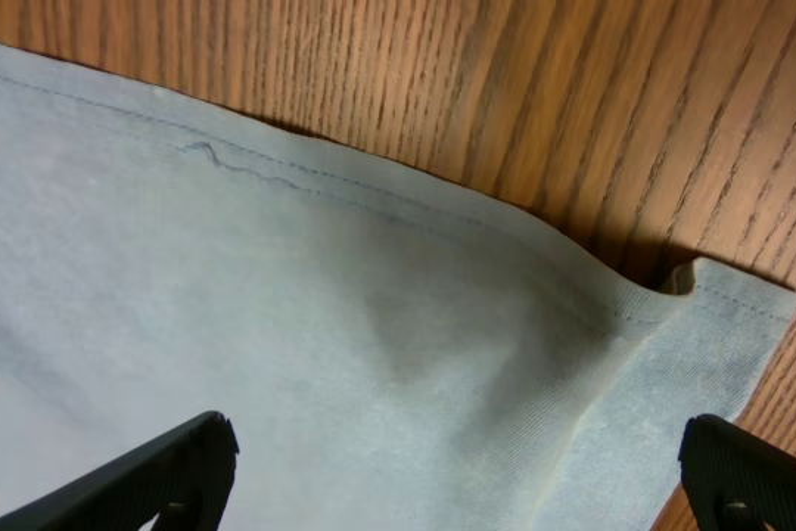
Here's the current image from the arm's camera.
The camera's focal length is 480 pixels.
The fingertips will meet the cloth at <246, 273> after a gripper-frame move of 7 cm to the left, 0 cm up and 7 cm forward.
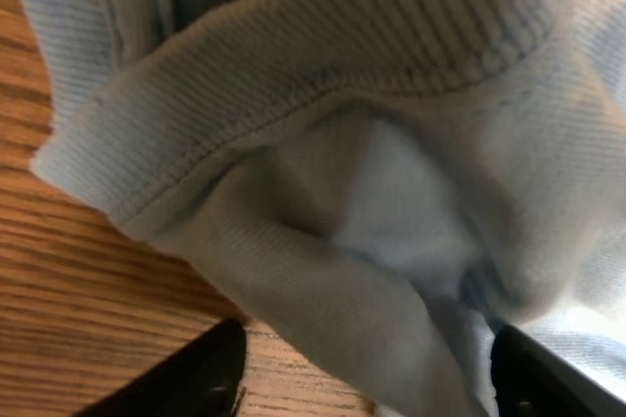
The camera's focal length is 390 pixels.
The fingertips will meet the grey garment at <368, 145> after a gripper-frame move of 0 cm to the right, 5 cm up and 0 cm back.
